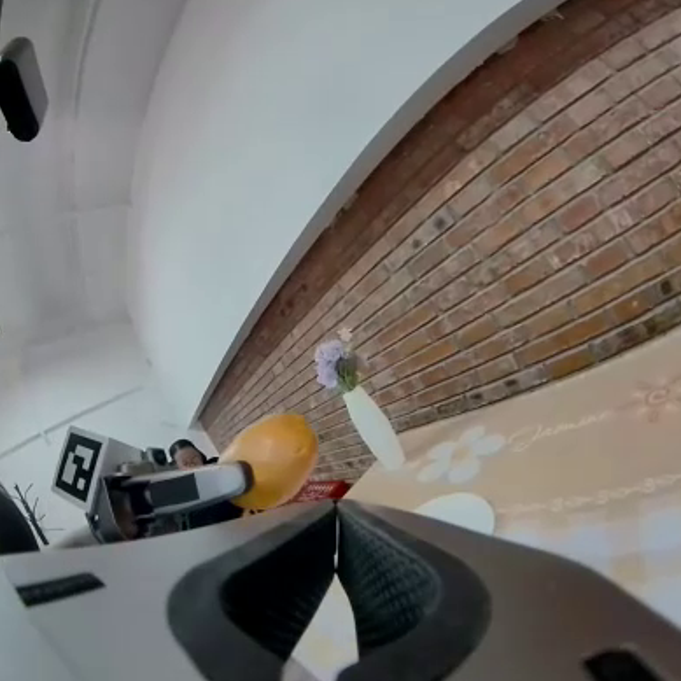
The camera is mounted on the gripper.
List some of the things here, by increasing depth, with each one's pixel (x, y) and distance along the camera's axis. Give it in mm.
white plate: [468, 510]; 319 mm
purple flower: [328, 356]; 566 mm
white vase: [372, 424]; 598 mm

